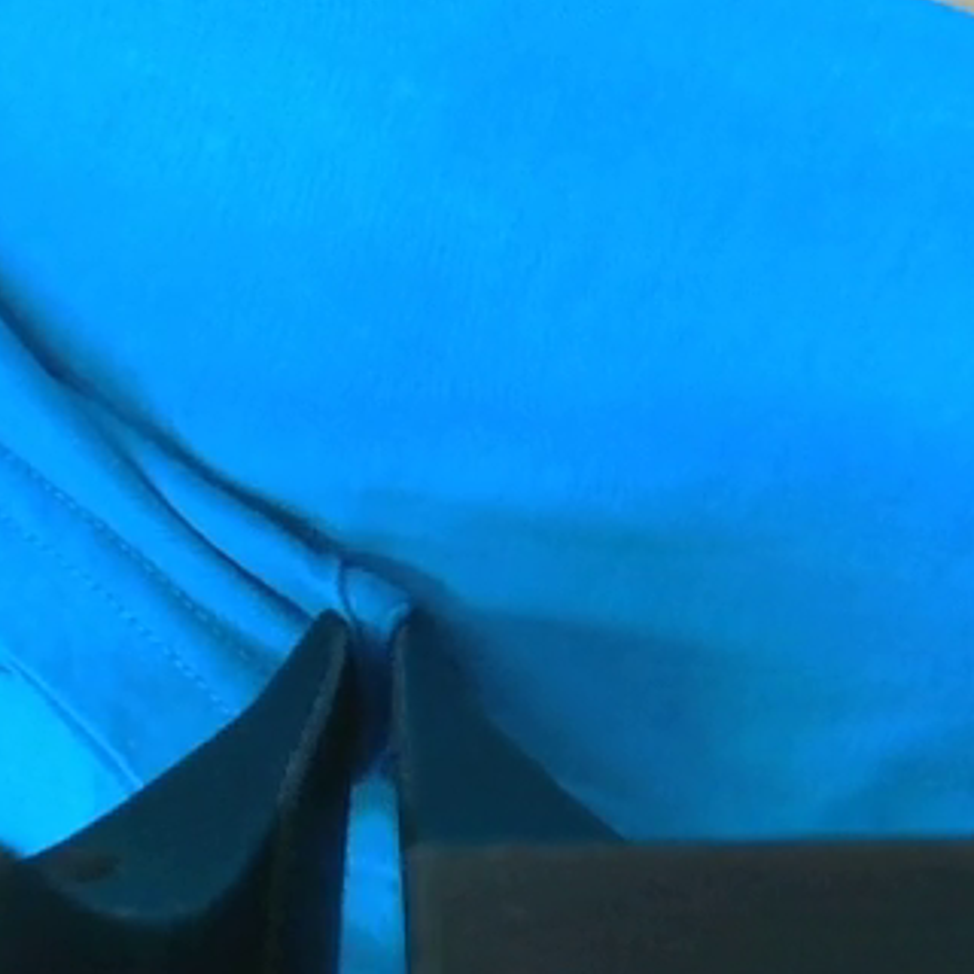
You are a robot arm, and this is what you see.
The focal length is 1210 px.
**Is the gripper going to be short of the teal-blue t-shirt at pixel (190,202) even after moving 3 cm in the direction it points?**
yep

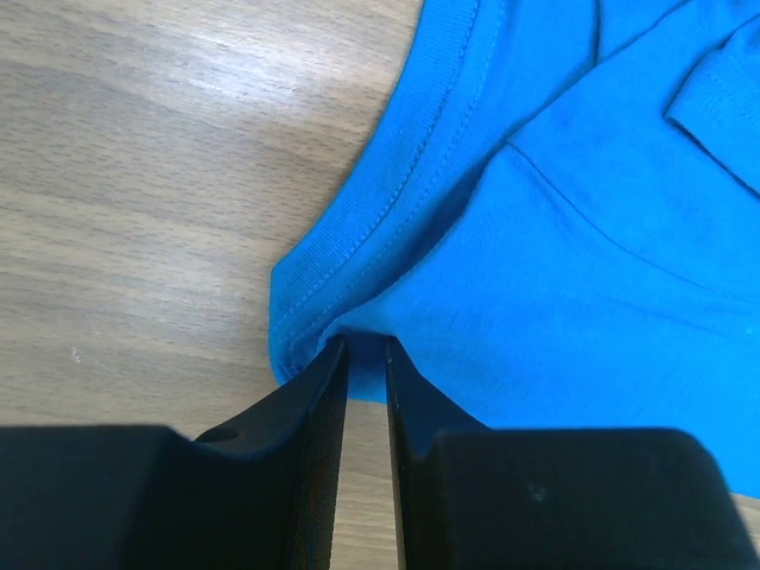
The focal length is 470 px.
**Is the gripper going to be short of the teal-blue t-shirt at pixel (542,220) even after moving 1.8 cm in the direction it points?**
yep

